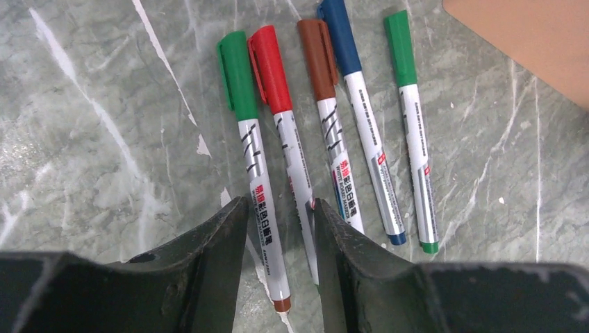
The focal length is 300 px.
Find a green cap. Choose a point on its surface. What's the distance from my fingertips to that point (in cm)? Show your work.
Where the fingertips would meet: pixel (281, 203), depth ≈ 14.9 cm
Green cap: pixel (232, 53), depth ≈ 14.0 cm
Forward = object depth − fingertip depth = 14.0 − 14.9 = -0.9 cm
Right of the fingertips ≈ -2.3 cm
Down from the fingertips ≈ -7.1 cm
Total distance = √(forward² + right² + down²) = √((-0.9)² + (-2.3)² + (-7.1)²) = 7.5 cm
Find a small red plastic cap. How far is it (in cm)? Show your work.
Pixel: (262, 41)
Opposite edges: (259, 29), (278, 112)
Apparent size = √((278 − 259)² + (112 − 29)²) = 85 px
True size ≈ 4.0 cm
Depth = focal length × true size ÷ apparent size = 300 × 4.0 ÷ 85 = 14.1 cm
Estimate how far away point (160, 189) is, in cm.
14.4
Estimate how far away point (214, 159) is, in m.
0.150
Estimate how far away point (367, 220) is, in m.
0.175
